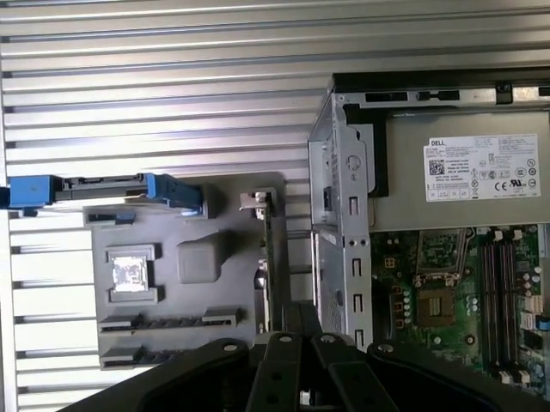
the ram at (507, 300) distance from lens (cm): 36.2
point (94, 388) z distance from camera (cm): 38.1
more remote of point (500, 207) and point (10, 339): point (10, 339)
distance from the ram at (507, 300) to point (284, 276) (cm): 24.2
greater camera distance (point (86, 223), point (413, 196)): point (86, 223)
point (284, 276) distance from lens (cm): 37.5
